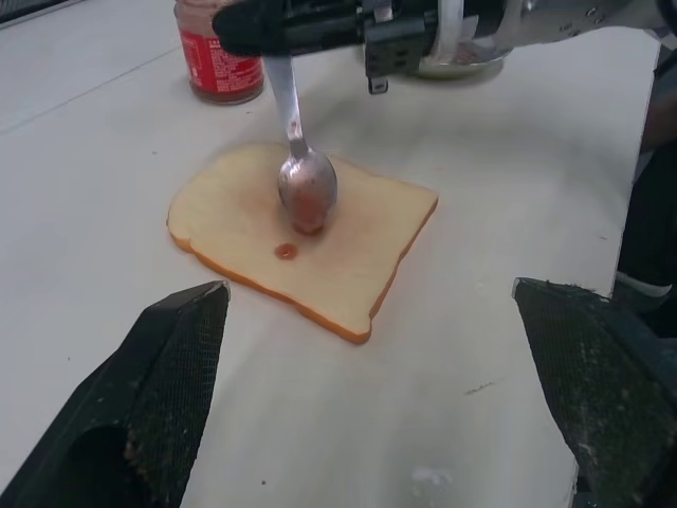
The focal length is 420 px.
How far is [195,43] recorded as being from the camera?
0.944 ft

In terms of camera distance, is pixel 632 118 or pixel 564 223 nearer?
pixel 564 223

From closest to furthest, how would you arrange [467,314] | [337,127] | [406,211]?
[467,314]
[406,211]
[337,127]

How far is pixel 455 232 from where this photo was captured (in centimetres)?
23.7

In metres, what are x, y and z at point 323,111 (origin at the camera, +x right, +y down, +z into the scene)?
(-0.011, -0.111, 0.318)

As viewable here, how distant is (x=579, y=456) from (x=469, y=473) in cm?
8.9

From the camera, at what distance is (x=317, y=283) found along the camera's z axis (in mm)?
201

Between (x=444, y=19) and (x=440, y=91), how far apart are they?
0.557 feet

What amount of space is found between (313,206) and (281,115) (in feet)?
0.159

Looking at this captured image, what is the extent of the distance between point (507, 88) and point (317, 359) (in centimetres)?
30.1

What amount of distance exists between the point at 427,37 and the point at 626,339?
0.555 feet

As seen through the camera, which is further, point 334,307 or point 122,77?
point 122,77

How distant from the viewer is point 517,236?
0.777ft

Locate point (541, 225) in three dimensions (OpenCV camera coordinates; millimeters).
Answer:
(120, -18, 244)

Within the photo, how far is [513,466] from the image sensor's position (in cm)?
15.5

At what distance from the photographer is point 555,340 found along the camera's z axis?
0.278 ft

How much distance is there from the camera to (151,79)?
33.9cm

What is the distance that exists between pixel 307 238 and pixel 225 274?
4.5cm

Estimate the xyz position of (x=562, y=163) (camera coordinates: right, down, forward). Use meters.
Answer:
(0.156, -0.065, 0.287)

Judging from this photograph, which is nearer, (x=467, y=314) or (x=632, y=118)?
(x=467, y=314)

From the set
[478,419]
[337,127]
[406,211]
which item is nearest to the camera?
[478,419]

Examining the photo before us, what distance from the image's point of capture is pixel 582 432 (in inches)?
2.95

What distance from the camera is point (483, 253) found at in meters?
0.227
